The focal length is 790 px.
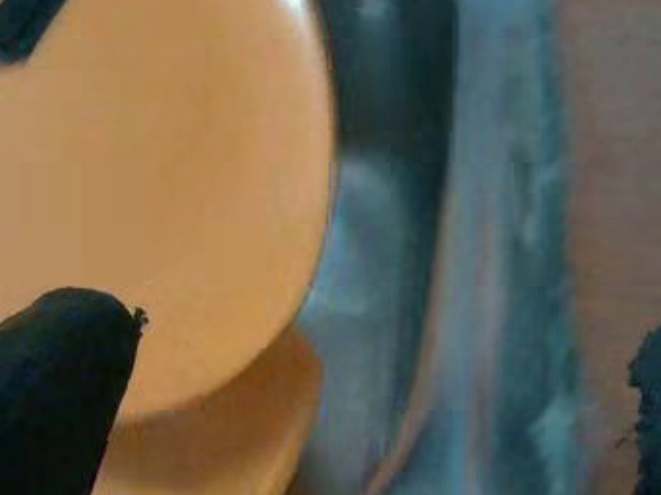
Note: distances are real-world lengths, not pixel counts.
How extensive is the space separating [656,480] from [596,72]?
206 millimetres

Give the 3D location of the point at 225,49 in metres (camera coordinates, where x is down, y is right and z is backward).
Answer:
(-0.062, -0.033, -0.246)

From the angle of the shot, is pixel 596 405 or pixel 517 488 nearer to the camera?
pixel 517 488

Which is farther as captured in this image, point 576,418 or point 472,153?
point 472,153

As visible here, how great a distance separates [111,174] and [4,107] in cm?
4.2

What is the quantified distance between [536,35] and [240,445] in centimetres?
18.5

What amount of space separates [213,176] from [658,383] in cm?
16.2

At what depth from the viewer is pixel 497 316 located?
0.583 feet

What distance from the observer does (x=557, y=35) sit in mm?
289

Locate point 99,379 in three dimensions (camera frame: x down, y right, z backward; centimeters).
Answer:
(1.6, -2.7, -9.1)

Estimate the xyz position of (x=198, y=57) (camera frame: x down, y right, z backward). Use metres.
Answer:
(-0.060, -0.042, -0.246)

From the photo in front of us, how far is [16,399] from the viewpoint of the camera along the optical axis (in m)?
0.07

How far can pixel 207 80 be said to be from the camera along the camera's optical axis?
0.24 metres

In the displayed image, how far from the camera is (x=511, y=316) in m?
0.18

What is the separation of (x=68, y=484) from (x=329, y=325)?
0.31 metres

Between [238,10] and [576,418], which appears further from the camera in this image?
[238,10]

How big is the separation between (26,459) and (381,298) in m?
0.32

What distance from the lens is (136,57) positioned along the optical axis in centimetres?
24.6

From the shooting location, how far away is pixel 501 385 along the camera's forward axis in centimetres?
16.1

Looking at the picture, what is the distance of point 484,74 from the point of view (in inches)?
10.39

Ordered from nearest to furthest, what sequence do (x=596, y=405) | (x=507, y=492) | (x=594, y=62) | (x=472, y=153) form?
(x=507, y=492)
(x=596, y=405)
(x=472, y=153)
(x=594, y=62)

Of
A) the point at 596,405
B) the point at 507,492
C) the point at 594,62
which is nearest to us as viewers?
the point at 507,492

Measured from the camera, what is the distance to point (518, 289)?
18.5cm
